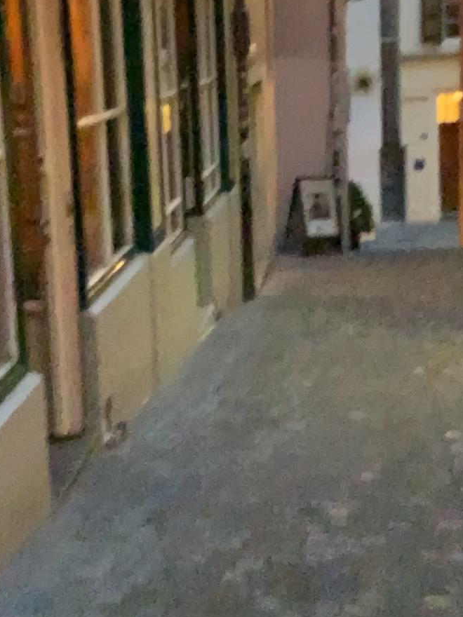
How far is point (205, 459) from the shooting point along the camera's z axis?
482 centimetres

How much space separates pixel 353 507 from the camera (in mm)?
4246

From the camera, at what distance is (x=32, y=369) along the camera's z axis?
4.62 metres

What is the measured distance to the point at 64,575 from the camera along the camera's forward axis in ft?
11.7

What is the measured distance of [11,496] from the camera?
3.77 m
